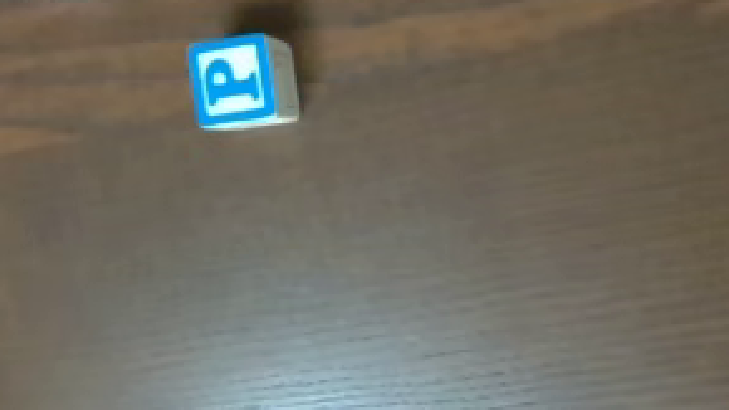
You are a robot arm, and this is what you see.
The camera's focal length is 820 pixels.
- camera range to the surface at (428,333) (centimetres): 32
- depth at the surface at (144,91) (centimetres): 34
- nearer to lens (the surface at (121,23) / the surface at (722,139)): surface at (722,139)
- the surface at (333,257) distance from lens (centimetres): 33
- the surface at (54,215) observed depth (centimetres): 35
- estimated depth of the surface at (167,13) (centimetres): 34
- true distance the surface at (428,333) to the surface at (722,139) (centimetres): 13
